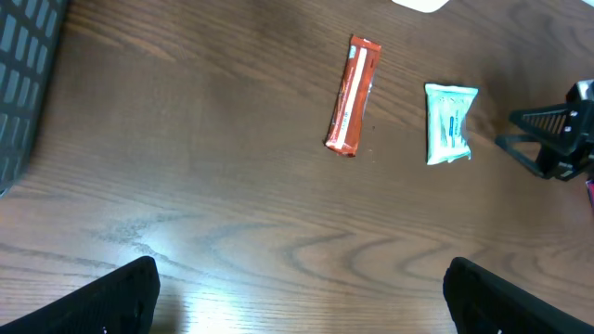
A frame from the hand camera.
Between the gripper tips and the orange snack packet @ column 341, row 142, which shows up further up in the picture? the orange snack packet @ column 341, row 142
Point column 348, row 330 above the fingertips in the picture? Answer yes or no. no
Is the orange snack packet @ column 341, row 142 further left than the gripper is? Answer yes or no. no
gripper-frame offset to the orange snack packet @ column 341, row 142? right by 6.0 cm; down by 8.8 cm; forward by 34.1 cm
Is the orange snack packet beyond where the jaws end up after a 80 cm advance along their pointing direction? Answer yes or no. no
